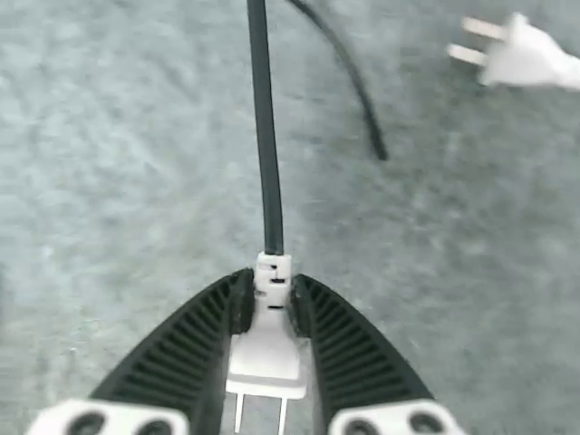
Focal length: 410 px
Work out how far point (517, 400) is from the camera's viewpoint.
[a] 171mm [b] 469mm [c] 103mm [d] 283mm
a
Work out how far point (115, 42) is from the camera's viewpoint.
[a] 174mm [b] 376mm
a
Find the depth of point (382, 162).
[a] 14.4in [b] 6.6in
b
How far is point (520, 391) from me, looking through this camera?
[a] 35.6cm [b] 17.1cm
b
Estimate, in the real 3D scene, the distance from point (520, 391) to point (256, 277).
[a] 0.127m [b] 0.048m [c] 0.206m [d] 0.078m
a
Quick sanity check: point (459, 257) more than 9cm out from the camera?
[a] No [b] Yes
b
